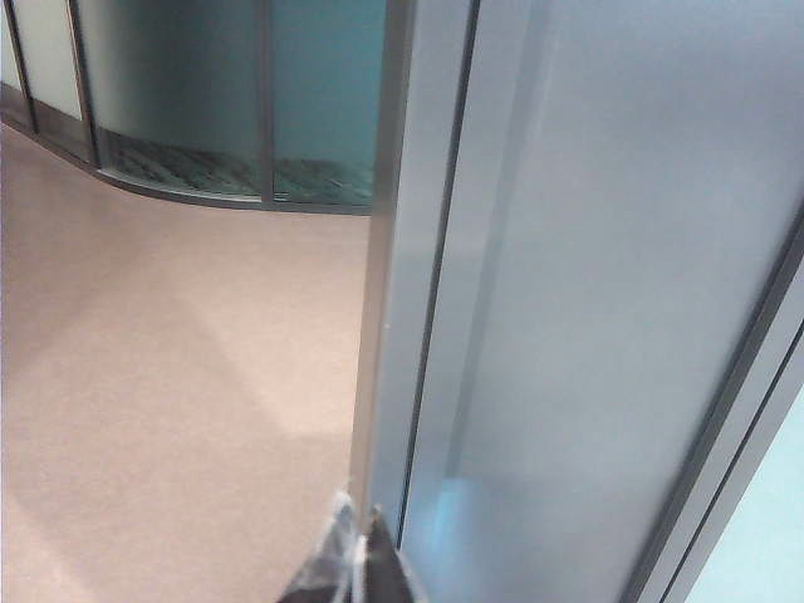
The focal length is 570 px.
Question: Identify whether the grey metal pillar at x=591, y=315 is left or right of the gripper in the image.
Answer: right

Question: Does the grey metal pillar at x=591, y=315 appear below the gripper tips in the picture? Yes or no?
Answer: no

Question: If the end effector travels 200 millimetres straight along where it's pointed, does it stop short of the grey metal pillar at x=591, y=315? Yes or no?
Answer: yes

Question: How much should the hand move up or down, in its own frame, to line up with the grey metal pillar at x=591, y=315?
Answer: 100 millimetres down

